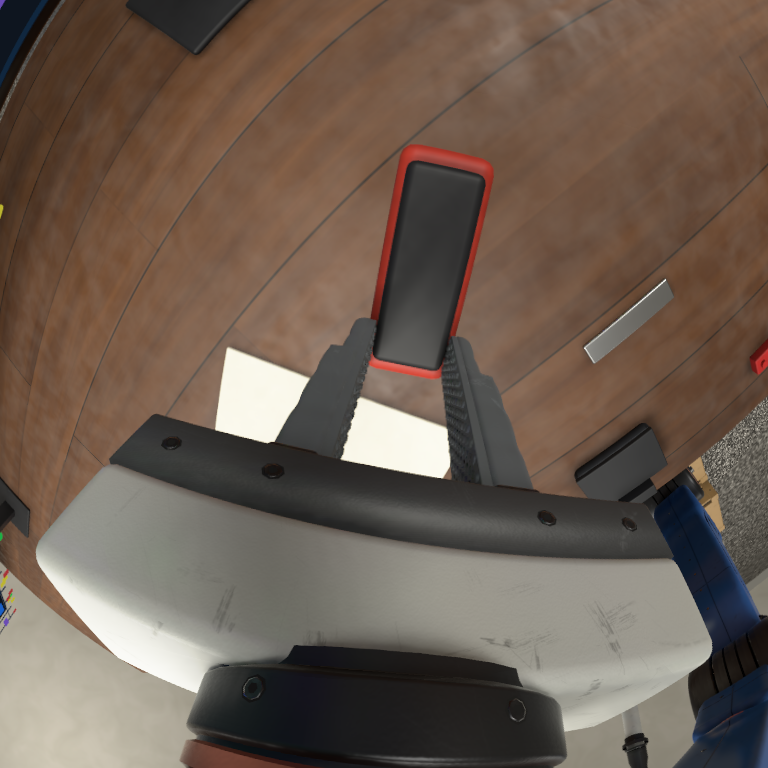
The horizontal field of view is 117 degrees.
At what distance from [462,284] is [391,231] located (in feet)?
0.150

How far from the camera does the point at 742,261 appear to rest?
1.044 ft

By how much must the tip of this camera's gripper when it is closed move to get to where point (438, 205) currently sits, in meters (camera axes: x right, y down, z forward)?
(0.012, -0.066, -0.040)

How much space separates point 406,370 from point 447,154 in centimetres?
12.2

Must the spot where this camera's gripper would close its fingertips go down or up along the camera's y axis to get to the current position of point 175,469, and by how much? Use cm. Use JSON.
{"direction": "down", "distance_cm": 3.7}

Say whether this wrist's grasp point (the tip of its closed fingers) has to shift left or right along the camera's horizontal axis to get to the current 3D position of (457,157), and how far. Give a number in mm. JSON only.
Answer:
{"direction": "right", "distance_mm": 22}

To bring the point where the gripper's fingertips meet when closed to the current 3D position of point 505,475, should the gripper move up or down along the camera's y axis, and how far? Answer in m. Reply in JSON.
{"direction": "down", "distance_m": 0.046}

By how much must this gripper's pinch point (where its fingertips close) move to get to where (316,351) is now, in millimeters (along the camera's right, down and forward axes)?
(-92, -18, 226)

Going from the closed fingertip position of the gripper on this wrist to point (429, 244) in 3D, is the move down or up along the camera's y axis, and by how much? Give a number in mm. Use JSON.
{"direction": "up", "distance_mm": 48}

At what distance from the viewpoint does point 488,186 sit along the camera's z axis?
169mm

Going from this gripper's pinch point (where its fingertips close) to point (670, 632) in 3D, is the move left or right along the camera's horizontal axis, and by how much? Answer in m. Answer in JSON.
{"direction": "right", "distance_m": 0.039}

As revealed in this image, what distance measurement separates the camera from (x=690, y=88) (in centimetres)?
23.6

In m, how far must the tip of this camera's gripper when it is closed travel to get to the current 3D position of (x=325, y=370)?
0.079

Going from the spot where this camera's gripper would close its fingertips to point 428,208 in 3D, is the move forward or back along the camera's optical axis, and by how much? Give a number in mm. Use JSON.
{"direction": "back", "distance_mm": 39}

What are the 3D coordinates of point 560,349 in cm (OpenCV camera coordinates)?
(20.5, -4.0, 40.5)

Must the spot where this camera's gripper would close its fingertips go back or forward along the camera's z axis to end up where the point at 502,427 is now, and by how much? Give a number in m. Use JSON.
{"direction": "back", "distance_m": 0.083}

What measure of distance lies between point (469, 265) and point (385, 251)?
45 mm

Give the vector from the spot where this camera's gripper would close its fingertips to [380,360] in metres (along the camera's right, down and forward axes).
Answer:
(-0.016, 0.007, 0.003)

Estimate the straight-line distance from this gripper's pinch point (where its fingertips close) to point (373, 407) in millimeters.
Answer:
253

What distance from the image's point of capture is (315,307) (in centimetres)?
40.8
